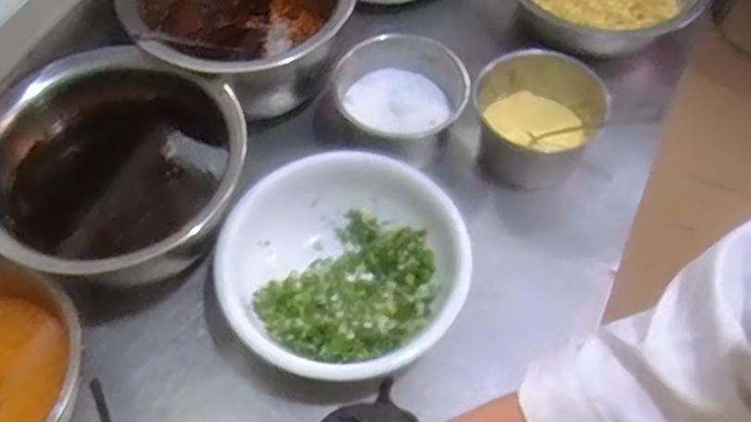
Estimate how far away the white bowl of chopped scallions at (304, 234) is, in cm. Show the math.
Edges: (213, 266), (473, 266)
Physical span ≈ 26.4 cm
Apparent span = 473 - 213 = 260 px
Focal length ≈ 720 px
Distance = focal length · physical span / apparent span = 720 · 26.4 / 260 = 73.1 cm
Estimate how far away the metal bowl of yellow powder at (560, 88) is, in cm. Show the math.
Edges: (536, 49), (536, 189)
Physical span ≈ 16.2 cm
Apparent span = 189 - 49 = 140 px
Distance = focal length · physical span / apparent span = 720 · 16.2 / 140 = 83.3 cm
